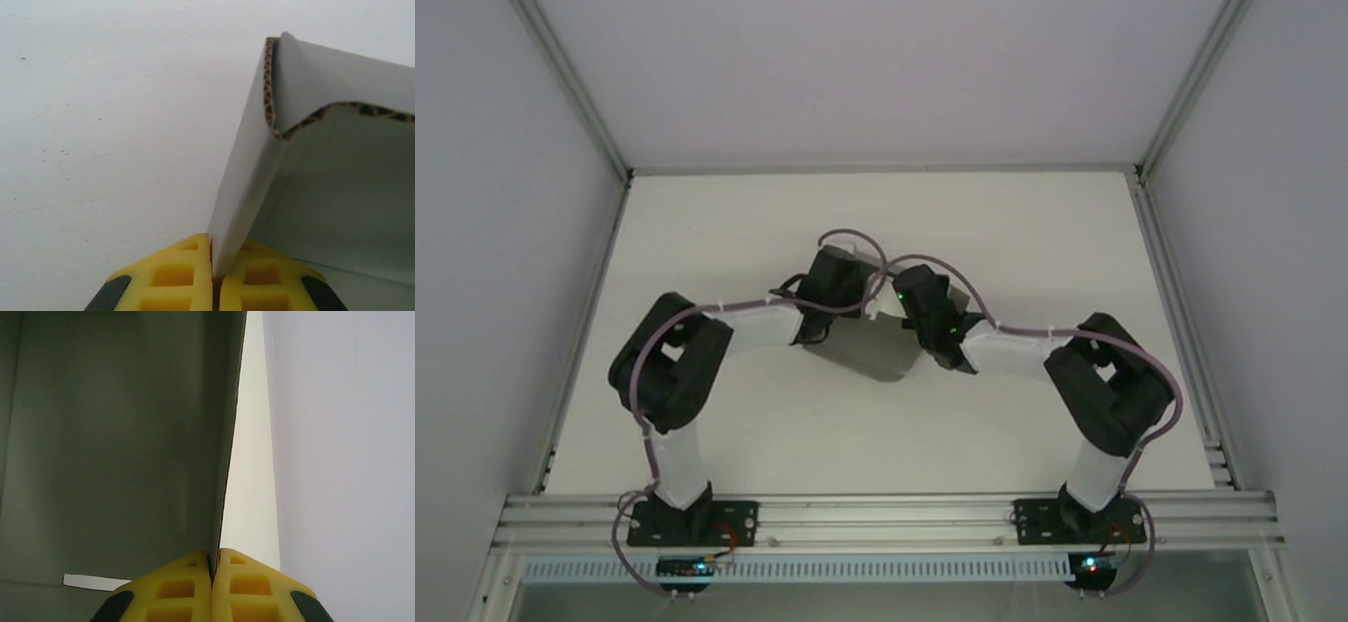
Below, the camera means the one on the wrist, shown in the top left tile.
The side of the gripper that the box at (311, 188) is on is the right.
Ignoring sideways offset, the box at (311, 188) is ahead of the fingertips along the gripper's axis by 0.032 metres.
